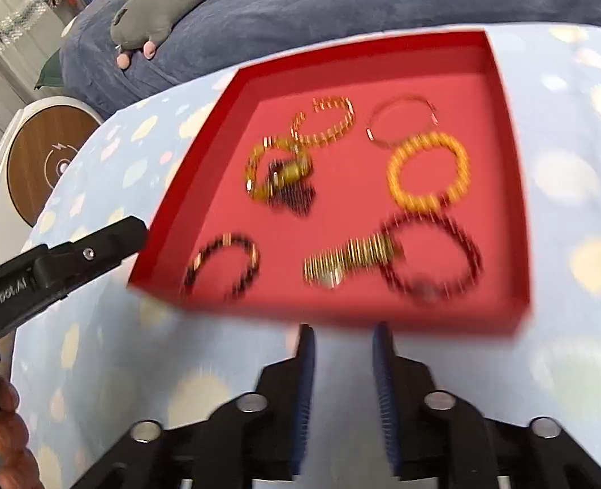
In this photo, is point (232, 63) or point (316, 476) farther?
point (232, 63)

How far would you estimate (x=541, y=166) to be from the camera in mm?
191

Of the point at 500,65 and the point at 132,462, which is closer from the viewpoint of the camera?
the point at 132,462

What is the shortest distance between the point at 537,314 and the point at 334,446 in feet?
0.421

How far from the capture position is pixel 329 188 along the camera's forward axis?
0.835 feet

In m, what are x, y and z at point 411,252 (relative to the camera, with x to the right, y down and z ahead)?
(0.065, 0.005, 0.201)

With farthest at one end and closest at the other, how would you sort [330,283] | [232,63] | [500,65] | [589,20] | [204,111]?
[232,63], [589,20], [204,111], [500,65], [330,283]

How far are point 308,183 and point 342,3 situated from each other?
0.645 meters

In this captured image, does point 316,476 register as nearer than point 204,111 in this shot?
Yes

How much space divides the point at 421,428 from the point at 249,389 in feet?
0.492

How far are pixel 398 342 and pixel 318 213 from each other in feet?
0.356

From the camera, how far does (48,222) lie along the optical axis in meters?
0.480

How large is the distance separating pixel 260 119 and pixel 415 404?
318 millimetres

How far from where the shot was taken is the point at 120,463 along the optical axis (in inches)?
2.26

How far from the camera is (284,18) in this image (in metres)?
0.729

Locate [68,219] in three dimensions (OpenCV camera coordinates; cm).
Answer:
(-35.3, -3.8, 44.4)

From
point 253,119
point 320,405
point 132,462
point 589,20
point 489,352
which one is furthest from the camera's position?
point 589,20

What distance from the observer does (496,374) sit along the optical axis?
14.6 centimetres

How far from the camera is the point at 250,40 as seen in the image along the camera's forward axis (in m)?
0.791

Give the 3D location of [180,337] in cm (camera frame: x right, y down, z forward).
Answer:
(-8.9, 6.7, 24.1)

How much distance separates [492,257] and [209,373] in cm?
19.1

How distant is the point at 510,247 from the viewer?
0.567 ft

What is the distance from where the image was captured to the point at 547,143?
0.198 meters
